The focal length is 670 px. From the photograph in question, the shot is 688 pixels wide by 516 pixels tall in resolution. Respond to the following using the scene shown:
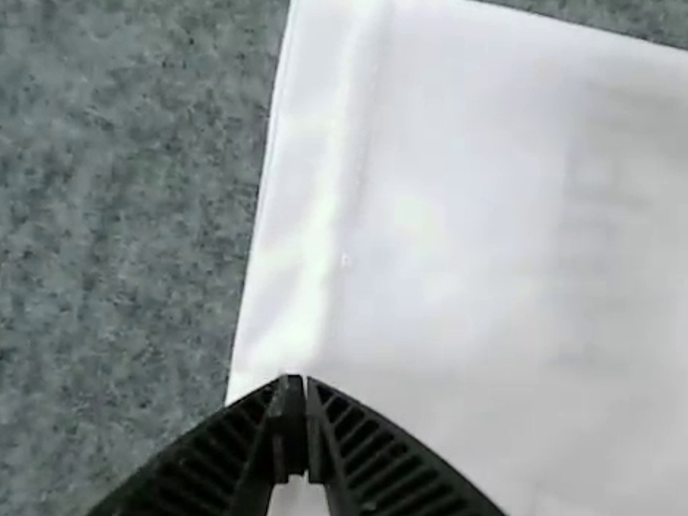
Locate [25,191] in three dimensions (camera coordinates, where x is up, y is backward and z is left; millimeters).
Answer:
(13, -134, 64)

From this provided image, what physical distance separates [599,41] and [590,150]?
24mm

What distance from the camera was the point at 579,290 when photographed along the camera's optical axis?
14.3 centimetres

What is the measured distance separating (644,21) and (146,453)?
14.0cm

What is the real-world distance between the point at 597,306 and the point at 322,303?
5.8 centimetres

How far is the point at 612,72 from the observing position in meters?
0.15

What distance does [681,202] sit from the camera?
148 mm

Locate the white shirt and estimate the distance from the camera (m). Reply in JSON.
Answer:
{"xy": [538, 235], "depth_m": 0.144}

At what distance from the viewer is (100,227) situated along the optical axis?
0.441 ft

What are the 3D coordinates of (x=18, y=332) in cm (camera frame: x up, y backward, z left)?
(-1.5, -13.2, 6.5)

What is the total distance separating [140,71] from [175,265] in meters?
0.04

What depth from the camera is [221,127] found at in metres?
0.14

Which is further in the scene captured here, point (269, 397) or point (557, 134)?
point (557, 134)

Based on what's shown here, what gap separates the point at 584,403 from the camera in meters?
0.14

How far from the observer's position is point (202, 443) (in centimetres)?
10.4

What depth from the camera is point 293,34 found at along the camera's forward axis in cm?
14.1

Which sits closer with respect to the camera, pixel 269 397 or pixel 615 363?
pixel 269 397
